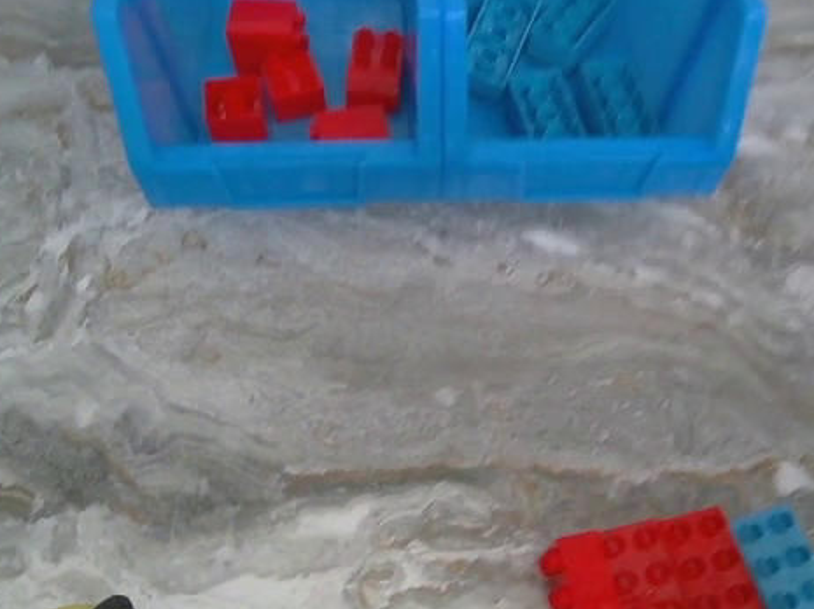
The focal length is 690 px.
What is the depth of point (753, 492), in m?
0.339
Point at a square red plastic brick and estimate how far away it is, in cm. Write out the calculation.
Location: (265, 27)
Endpoints: (226, 35), (305, 35)
Span in pixels = 305 - 226 = 79 px
Physical span ~ 4.5 cm
Depth = focal length * physical span / span in pixels = 690 * 4.5 / 79 = 39.3 cm
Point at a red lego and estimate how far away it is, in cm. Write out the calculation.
Location: (233, 100)
Endpoints: (205, 109), (263, 109)
Span in pixels = 263 - 205 = 58 px
Physical span ~ 3.2 cm
Depth = focal length * physical span / span in pixels = 690 * 3.2 / 58 = 38.1 cm
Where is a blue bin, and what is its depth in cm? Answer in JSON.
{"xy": [685, 25], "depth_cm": 37.7}
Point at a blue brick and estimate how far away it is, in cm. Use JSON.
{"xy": [774, 543], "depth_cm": 30.9}
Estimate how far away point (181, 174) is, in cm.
33.6
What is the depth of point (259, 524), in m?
0.320
